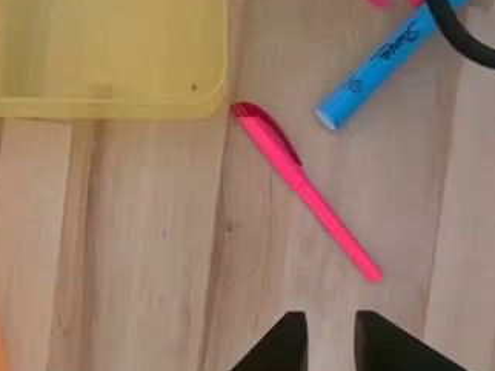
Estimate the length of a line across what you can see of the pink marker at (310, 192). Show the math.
True span ≈ 13.7 cm
Opposite edges: (242, 101), (377, 281)
Apparent span = √((377 − 242)² + (281 − 101)²) = 225 px
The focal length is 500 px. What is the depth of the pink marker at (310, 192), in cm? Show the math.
Depth = focal length × true span ÷ apparent span = 500 × 13.7 ÷ 225 = 30.4 cm
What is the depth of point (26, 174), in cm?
30.2
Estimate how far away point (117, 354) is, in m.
0.309
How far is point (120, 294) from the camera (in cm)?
30.7
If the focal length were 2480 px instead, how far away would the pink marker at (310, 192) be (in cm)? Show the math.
Depth = focal length × true span ÷ apparent span = 2480 × 13.7 ÷ 225 = 151.0 cm
